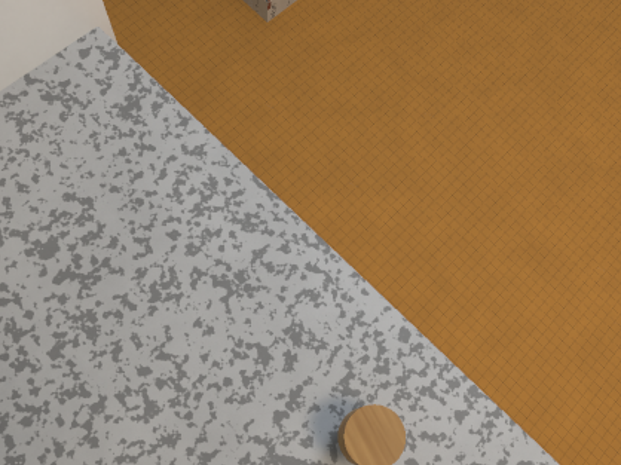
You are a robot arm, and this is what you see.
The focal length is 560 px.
distance from camera to the cylinder seen at (372, 437)?
Answer:
The depth at the cylinder seen at (372, 437) is 35.2 centimeters.
Give me the range from the camera to the spot at (358, 167).
Answer:
From where the picture was taken, the spot at (358, 167) is about 122.4 centimeters away.
Which is the more faraway one, the spot at (593, 17) or the spot at (208, 150)?
Answer:
Of the spot at (593, 17) and the spot at (208, 150), the more remote from the camera is the spot at (593, 17).
